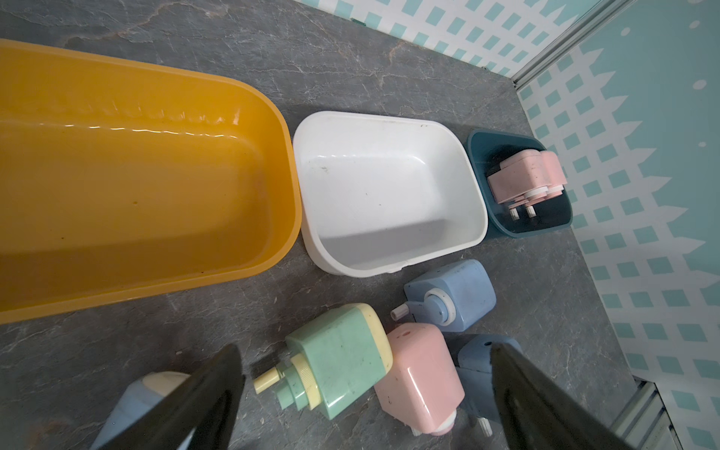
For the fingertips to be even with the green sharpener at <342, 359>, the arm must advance 6cm.
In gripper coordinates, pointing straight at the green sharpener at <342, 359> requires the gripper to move down.
